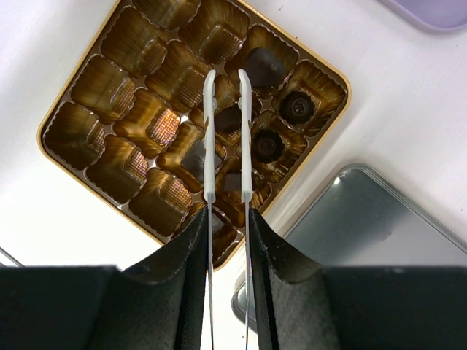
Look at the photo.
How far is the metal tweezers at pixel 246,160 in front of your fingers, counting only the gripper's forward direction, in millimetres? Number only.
27

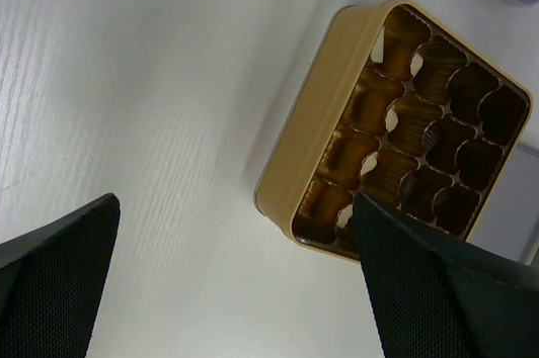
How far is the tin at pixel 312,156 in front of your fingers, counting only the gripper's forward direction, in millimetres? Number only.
87

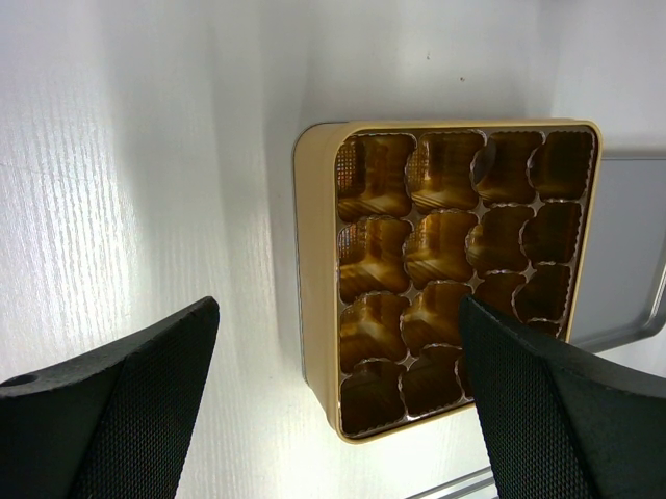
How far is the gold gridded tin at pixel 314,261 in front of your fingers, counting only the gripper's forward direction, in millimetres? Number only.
57

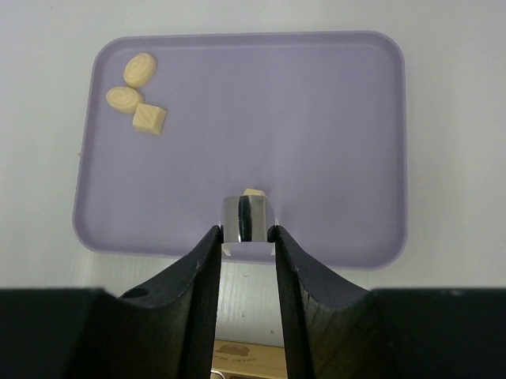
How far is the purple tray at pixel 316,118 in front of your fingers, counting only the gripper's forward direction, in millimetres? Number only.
160

